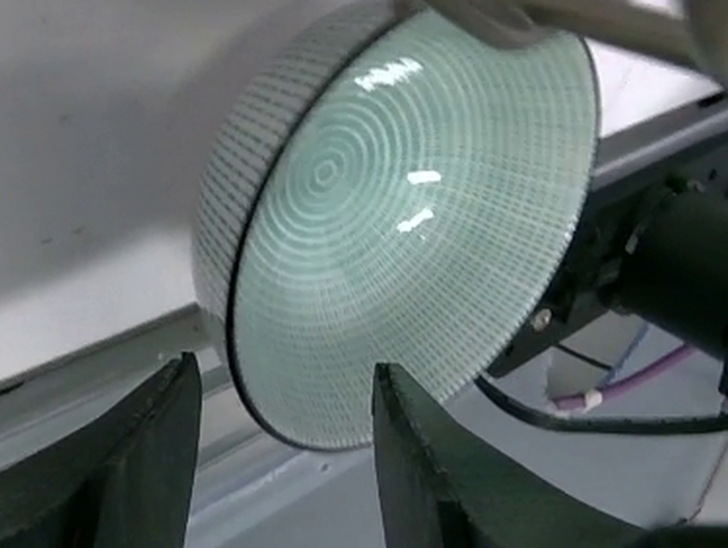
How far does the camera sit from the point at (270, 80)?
about 14.4 centimetres
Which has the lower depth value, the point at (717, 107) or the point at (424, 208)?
the point at (424, 208)
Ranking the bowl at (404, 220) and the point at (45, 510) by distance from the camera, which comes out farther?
the bowl at (404, 220)
